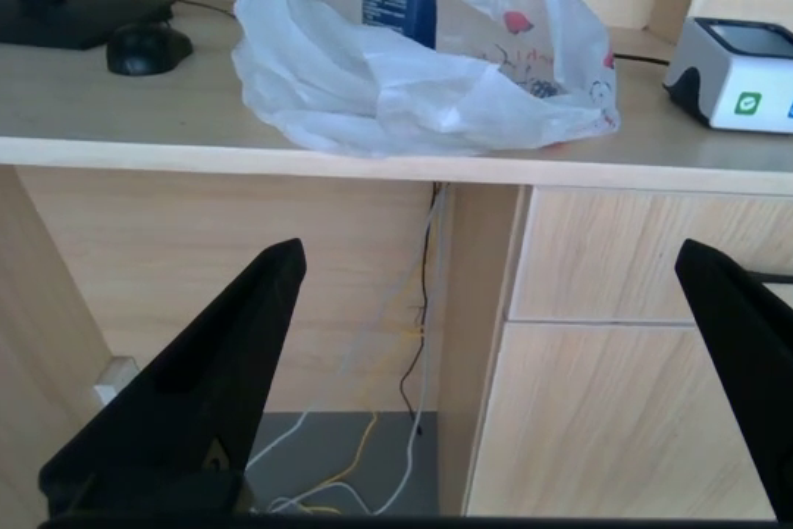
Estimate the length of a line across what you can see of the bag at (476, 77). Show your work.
Physical span ≈ 28.7 cm
Edges: (240, 77), (616, 77)
Span in the image = 616 - 240 = 376 px
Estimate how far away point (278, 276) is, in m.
0.109
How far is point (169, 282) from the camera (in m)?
0.941
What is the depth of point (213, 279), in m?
0.940
